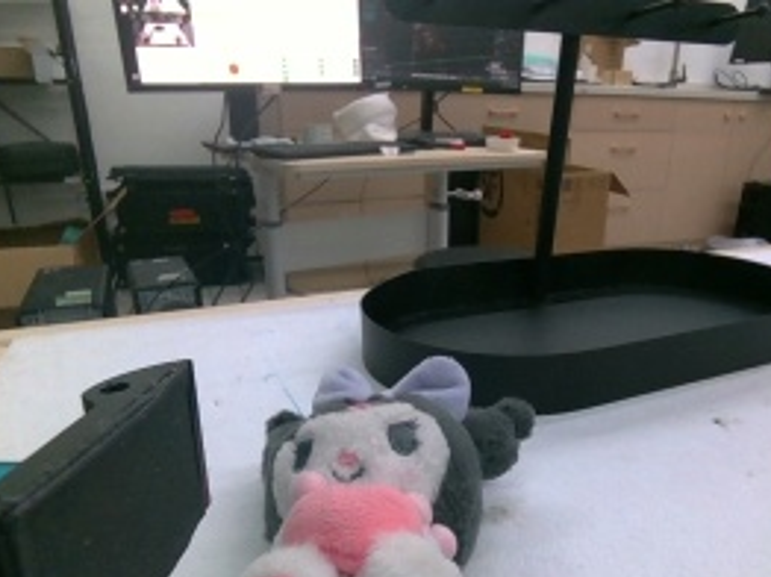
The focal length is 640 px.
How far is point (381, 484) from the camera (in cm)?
14.6
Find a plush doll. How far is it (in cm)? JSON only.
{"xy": [381, 463], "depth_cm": 16.0}
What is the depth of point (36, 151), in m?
2.365
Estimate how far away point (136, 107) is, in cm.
266.0
